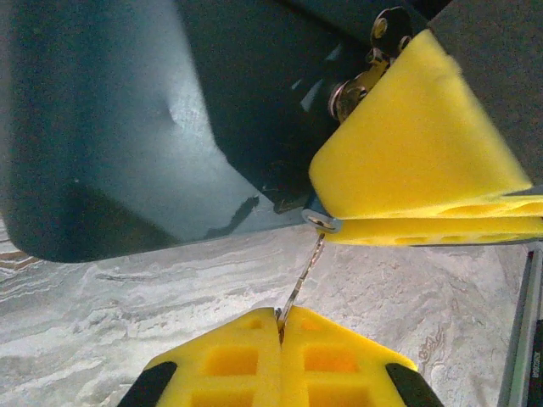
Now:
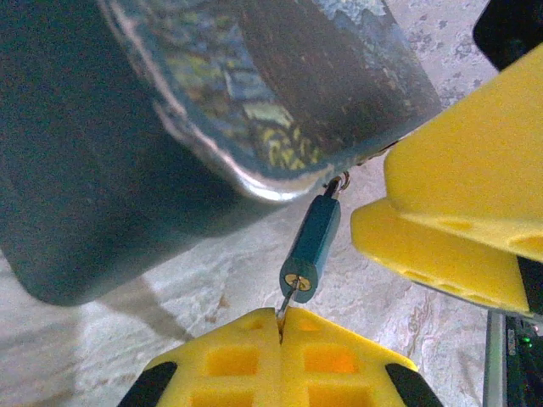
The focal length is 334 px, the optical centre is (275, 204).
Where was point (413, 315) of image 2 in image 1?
[424, 344]
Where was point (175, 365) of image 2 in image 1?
on the gripper
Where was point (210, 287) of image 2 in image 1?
hidden
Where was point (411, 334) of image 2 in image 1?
[421, 361]
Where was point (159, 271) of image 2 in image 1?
hidden
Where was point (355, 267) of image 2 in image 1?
[370, 308]
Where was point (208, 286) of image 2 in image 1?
hidden
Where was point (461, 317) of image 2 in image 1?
[478, 343]
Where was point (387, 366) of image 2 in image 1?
on the gripper
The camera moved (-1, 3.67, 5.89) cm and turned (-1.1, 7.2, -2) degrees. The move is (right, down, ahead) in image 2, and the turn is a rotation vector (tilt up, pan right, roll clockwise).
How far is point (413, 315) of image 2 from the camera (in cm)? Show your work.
Match in image 1: (424, 344)
Lens distortion: small
With the camera's turn undone = (424, 344) rotated by (1.1, -7.2, 2) degrees = (371, 335)
Shift in x = 371 - 413 = -42 px
Pixels from centre = 371 - 275 = 96 px
Depth = (focal length * move right - pixels from centre * move ahead) / shift = (334 * (-1) - 96 * 5.89) / (-42) = (-334 - 565.44) / (-42) = -899.44 / (-42) = 21.4 cm
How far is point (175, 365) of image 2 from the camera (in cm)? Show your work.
Match in image 1: it moves with the camera, so can't triangulate
Depth ≈ 6.3 cm
